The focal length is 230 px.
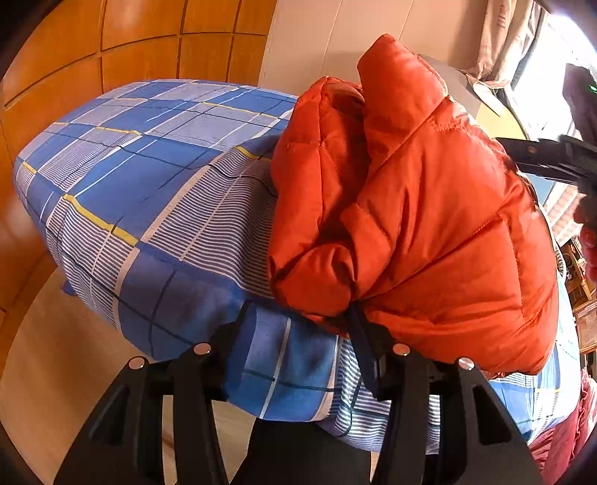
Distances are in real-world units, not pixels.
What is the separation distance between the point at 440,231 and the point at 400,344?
55mm

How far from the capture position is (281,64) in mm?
1172

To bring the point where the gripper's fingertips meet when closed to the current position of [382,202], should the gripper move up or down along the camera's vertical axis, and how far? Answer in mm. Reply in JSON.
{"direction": "up", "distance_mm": 56}

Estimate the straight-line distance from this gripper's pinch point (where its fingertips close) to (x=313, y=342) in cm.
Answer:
3.5

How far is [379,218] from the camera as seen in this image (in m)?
0.099

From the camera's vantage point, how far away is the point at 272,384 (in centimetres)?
13.5

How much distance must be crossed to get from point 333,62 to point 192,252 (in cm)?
150.2

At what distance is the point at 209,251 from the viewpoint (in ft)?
0.561

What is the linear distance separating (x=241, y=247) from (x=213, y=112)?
332mm

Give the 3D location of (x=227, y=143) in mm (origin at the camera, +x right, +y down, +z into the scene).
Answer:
(-97, -149, 287)

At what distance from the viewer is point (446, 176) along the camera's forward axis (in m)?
0.087

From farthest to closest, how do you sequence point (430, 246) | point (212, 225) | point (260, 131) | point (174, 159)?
1. point (260, 131)
2. point (174, 159)
3. point (212, 225)
4. point (430, 246)

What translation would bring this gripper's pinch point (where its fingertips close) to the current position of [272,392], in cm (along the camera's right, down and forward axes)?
(-1.7, 6.1, 0.4)

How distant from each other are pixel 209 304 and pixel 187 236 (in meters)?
0.064

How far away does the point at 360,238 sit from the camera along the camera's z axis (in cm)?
9.9

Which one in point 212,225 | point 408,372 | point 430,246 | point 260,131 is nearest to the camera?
point 408,372

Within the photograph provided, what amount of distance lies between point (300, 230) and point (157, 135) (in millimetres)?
313

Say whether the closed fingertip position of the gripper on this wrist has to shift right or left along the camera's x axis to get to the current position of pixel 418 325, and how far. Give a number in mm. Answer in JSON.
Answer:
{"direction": "right", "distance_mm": 62}

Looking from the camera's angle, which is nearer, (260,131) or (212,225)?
(212,225)

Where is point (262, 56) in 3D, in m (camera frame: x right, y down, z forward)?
(-0.237, -1.331, 1.159)

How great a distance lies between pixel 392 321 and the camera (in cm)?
10.8

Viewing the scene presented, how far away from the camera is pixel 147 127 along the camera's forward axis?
11.39 inches

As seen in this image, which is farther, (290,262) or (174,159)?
(174,159)

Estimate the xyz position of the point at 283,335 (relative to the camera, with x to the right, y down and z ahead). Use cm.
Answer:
(-1.0, 5.7, 14.7)

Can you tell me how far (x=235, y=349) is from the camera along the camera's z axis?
0.263 ft

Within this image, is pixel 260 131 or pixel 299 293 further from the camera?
pixel 260 131

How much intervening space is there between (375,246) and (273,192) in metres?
0.153
